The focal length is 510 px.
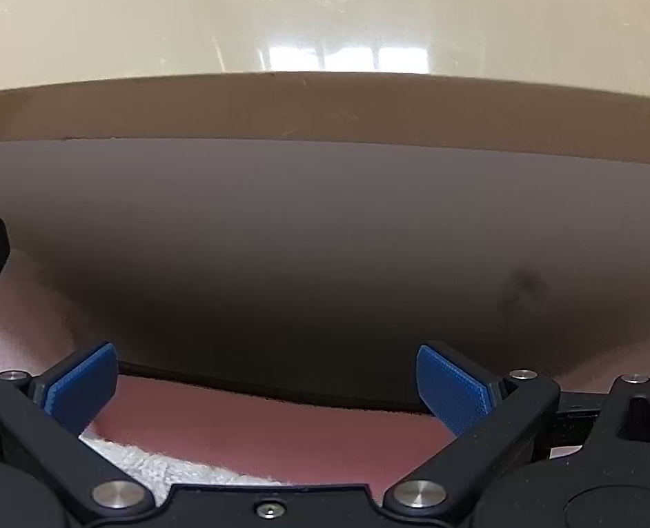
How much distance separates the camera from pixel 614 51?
20.3 centimetres

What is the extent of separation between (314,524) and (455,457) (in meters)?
0.023

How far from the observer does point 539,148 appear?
0.706 ft

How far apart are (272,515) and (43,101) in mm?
261

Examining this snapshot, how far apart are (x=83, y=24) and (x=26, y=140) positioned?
3.14 inches

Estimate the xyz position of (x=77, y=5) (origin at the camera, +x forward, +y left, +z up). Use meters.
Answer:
(0.277, 0.160, 0.168)

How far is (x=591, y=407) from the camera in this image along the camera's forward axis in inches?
3.29

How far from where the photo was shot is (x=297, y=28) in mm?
229

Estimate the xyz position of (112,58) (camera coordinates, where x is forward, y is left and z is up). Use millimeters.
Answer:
(234, 109, 106)

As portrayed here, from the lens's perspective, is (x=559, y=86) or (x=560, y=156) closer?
(x=559, y=86)

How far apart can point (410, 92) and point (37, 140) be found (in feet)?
0.692

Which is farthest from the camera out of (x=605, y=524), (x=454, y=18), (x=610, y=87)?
(x=454, y=18)

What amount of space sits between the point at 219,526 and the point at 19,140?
0.287 meters

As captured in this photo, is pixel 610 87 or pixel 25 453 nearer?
pixel 25 453

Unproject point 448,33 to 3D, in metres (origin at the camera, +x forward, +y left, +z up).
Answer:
(0.217, -0.060, 0.105)

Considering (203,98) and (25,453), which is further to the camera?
(203,98)

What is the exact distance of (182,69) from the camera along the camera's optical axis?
8.64 inches

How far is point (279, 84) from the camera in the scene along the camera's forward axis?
21.4 centimetres

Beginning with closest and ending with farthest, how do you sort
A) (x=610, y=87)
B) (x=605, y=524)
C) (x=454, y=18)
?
(x=605, y=524)
(x=610, y=87)
(x=454, y=18)

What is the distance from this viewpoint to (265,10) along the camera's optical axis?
242 mm

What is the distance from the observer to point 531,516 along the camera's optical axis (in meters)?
0.053

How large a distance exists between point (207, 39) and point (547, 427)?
0.746 feet

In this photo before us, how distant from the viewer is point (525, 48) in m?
0.207
